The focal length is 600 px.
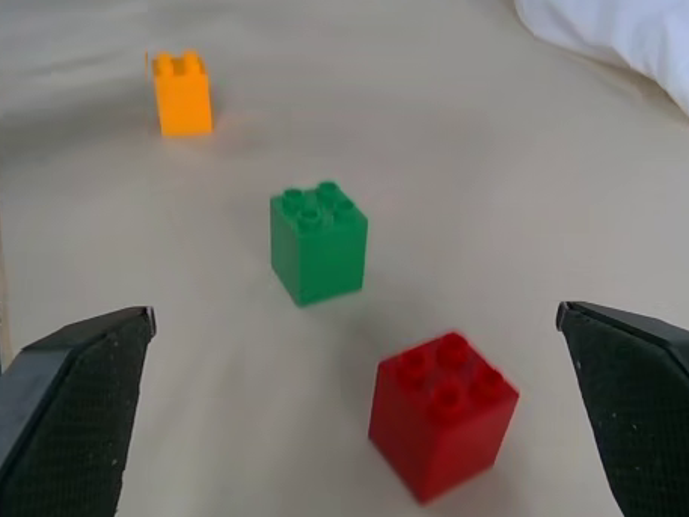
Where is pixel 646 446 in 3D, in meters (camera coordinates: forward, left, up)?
(0.078, -0.039, -0.025)

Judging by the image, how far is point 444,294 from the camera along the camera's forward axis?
26.6cm

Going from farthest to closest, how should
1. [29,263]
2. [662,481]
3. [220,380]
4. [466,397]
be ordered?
[29,263]
[220,380]
[466,397]
[662,481]

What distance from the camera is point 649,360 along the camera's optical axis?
7.8cm

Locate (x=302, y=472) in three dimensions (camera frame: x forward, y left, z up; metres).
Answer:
(0.192, 0.014, -0.069)

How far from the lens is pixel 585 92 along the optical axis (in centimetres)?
46.3

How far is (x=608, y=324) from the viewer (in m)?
0.091

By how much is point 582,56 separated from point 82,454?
555 mm

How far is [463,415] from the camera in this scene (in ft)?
0.553

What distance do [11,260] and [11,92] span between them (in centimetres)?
19.2

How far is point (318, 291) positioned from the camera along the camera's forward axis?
9.99 inches

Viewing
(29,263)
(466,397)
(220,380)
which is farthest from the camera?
(29,263)

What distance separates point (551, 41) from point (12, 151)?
45.2 cm

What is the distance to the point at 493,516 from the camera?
184 millimetres

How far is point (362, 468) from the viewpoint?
195mm

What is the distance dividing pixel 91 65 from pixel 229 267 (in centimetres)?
26.7

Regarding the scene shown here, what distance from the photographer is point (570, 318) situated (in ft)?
0.341

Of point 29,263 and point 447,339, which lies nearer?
point 447,339

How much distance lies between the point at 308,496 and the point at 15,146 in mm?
282

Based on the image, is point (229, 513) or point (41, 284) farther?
point (41, 284)

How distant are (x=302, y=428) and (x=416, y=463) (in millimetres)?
45

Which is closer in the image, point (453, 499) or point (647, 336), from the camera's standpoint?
point (647, 336)

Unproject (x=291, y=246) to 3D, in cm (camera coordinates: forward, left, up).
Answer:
(24.3, 2.2, 0.5)
